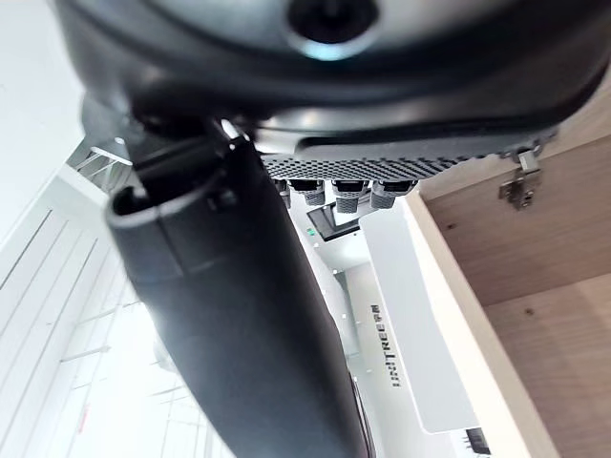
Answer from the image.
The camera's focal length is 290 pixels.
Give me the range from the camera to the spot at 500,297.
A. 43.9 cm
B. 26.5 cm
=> A.
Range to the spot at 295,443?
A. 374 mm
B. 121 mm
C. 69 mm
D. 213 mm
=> C.
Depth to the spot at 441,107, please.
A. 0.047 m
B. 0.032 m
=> A.
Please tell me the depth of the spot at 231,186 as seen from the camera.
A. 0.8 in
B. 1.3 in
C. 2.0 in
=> C.
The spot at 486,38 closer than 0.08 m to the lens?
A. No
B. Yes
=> B.
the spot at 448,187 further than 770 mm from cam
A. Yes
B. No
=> B.
